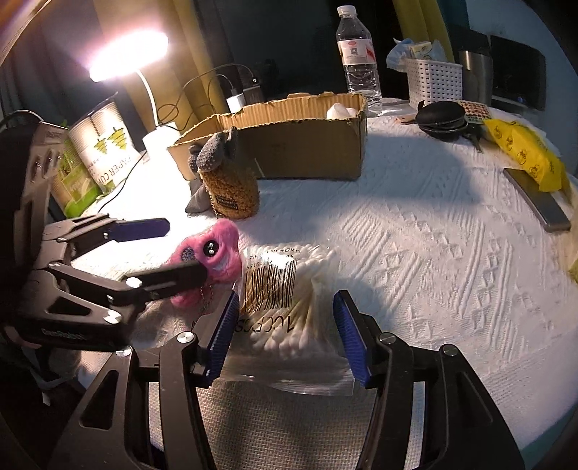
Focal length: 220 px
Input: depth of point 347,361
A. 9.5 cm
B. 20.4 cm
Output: A.
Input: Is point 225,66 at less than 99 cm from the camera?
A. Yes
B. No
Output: A.
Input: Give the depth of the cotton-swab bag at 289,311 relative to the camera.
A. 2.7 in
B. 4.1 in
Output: B.
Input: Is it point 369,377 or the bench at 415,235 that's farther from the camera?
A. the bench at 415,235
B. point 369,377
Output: A.
